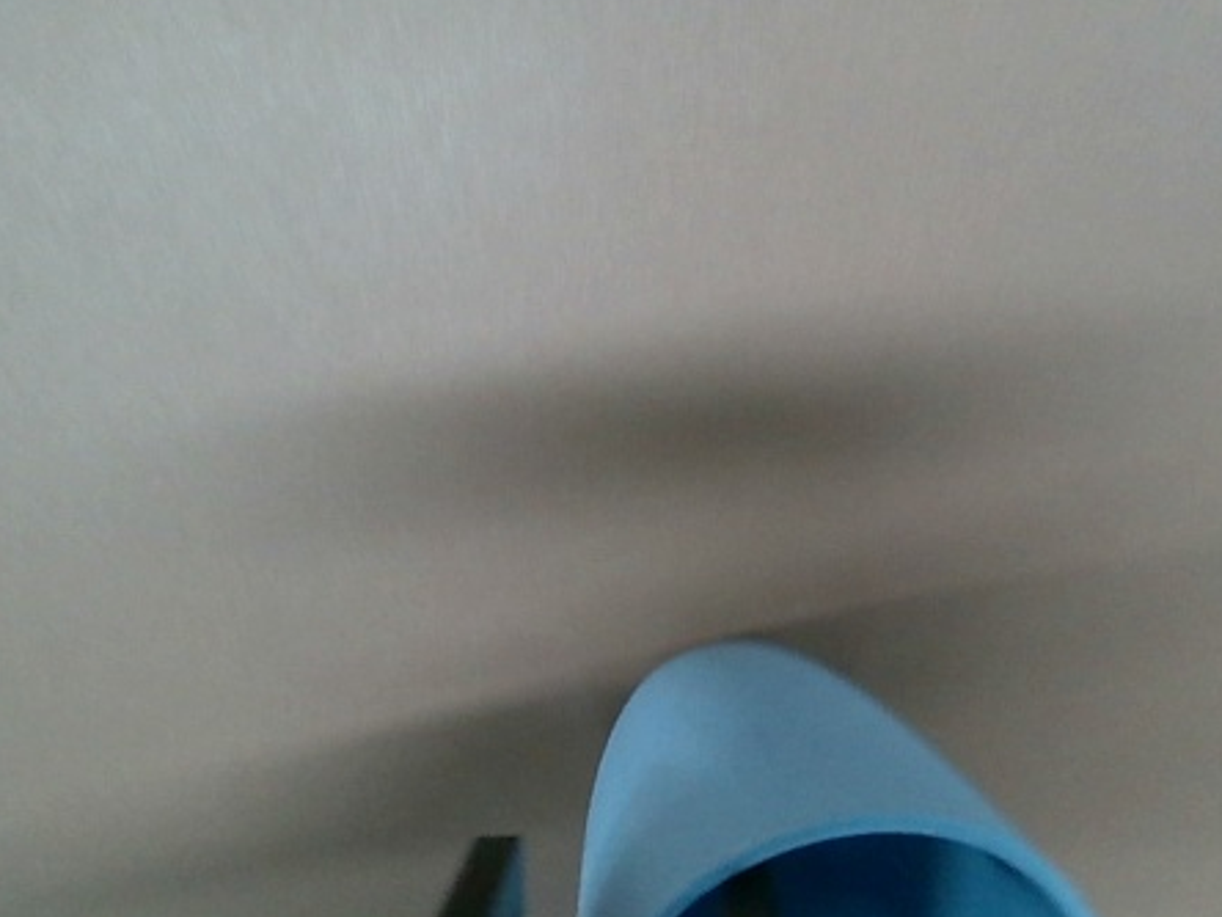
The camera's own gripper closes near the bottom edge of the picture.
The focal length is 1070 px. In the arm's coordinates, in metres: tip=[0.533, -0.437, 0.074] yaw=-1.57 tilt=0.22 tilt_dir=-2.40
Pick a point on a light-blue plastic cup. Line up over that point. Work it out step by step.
Light-blue plastic cup: at (749, 758)
Where the gripper would land: (615, 900)
Gap right in the picture ≈ 0.026 m
Gap up in the picture ≈ 0.011 m
Picture right, in the arm's axes = (cos(yaw), sin(yaw)) = (cos(-1.57), sin(-1.57)) = (0.001, -1.000)
Picture up, in the arm's axes = (-sin(yaw), cos(yaw)) = (1.000, 0.001)
Move = gap right × picture right + gap up × picture up = 0.026 × (0.001, -1.000) + 0.011 × (1.000, 0.001) = (0.011, -0.026) m
Goal = tip + move = (0.533, -0.437) + (0.011, -0.026) = (0.544, -0.463) m
Length of the move = √(0.011² + (-0.026)²) = 0.028 m
Lined up before the move (within 0.02 m)? 0.028 ≥ 0.02, so no
